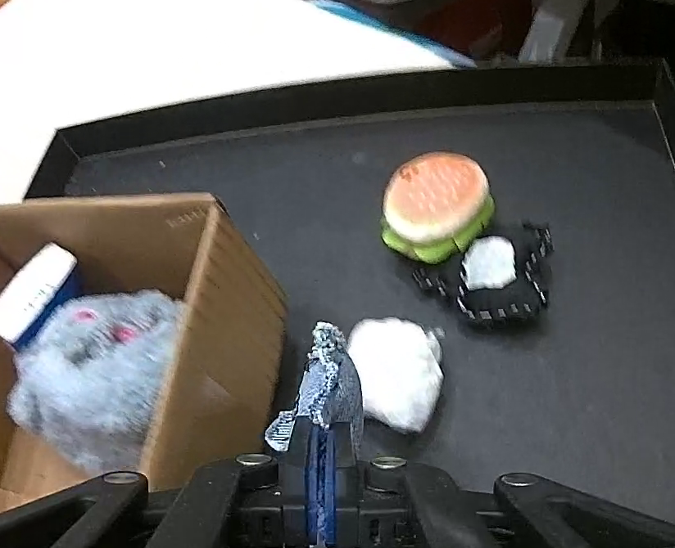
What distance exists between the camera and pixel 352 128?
0.369m

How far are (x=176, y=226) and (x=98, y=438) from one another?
93 mm

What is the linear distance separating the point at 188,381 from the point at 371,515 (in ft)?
0.405

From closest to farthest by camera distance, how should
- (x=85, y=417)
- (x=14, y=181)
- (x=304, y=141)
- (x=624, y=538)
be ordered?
(x=624, y=538) → (x=85, y=417) → (x=304, y=141) → (x=14, y=181)

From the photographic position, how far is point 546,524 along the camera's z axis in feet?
0.246

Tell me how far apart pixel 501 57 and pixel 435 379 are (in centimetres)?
60.2

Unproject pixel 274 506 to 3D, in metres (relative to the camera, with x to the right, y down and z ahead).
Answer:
(-0.010, 0.038, 0.094)

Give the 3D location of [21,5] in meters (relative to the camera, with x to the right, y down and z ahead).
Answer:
(-0.385, -0.333, 0.624)

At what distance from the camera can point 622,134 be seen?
324 millimetres

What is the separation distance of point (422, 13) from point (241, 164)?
0.259m

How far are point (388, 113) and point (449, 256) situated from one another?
116 millimetres

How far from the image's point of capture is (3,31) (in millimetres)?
598

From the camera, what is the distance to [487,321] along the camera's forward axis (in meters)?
0.275

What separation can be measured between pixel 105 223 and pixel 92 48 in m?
0.348

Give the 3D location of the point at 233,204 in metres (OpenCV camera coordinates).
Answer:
(-0.062, -0.041, 0.358)

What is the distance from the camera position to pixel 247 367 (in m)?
0.244

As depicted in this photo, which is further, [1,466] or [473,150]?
[473,150]

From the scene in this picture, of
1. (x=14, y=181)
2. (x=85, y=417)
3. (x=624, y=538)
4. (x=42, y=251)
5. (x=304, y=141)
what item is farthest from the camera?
(x=14, y=181)

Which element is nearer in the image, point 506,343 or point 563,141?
point 506,343

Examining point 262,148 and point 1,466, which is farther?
point 262,148

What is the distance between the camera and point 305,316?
0.308 metres

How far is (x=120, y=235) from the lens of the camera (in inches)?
9.96

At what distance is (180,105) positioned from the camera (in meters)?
0.374
